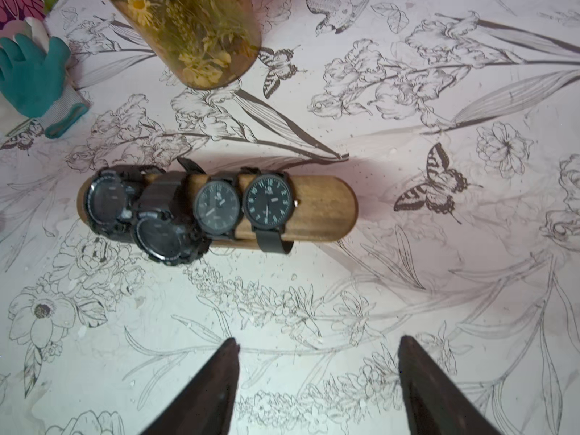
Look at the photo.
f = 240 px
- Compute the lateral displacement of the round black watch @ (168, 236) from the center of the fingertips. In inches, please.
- Approximately 4.7 in left.
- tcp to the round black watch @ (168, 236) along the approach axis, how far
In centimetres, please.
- That'd be 10.1 cm.
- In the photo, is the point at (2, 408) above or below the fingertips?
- The point at (2, 408) appears below the fingertips in the photo.
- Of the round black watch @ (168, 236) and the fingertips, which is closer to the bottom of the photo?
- The fingertips are closer to the bottom edge than the round black watch @ (168, 236).
